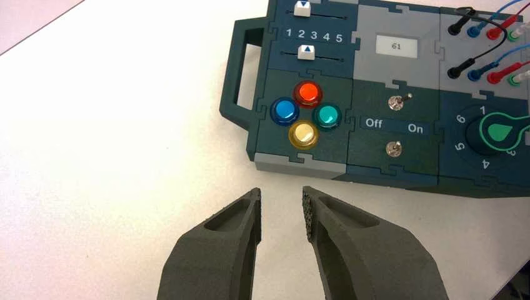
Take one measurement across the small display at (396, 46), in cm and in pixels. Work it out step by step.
Real size ≈ 5.0 cm
Opposite edges: (376, 44), (417, 49)
Size in pixels = √((417 - 376)² + (49 - 44)²) = 41 px
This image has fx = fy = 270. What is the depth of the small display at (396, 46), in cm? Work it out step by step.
Distance from the camera = focal length × real size / size in pixels = 270 × 5.0 / 41 = 32.9 cm
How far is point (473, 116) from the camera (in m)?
0.304
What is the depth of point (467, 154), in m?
0.297
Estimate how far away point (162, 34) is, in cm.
41.5
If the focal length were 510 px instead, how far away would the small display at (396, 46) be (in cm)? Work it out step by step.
Distance from the camera = focal length × real size / size in pixels = 510 × 5.0 / 41 = 62.2 cm
